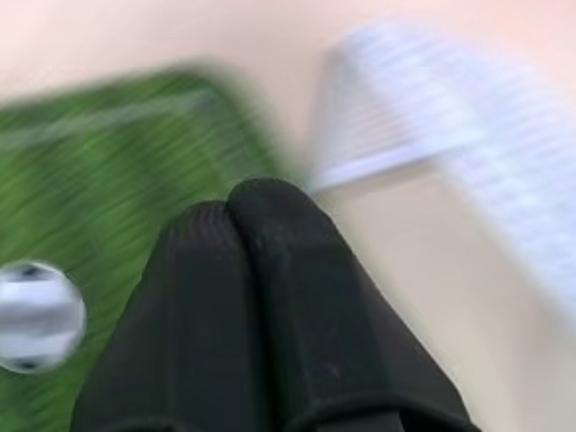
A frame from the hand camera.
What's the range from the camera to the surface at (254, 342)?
6.6 centimetres
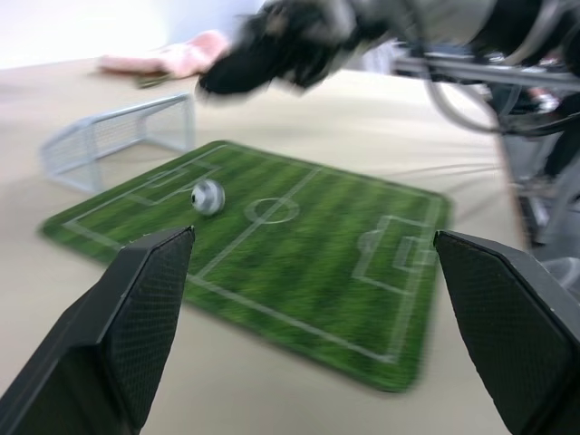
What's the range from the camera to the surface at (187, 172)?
30.1 centimetres
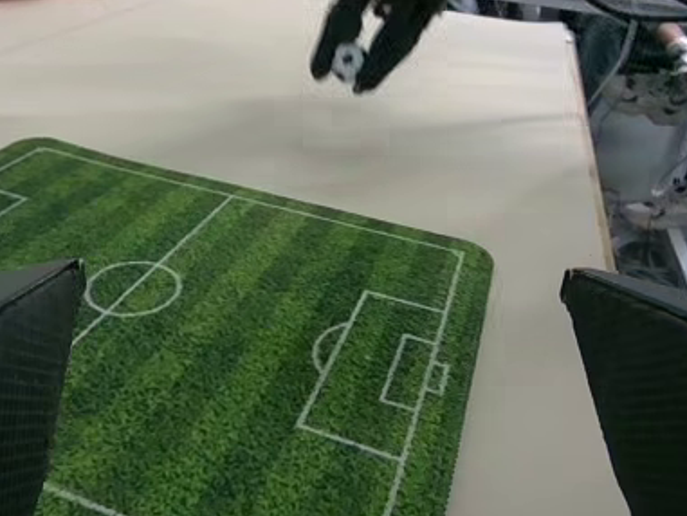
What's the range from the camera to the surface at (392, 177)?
35.9 centimetres
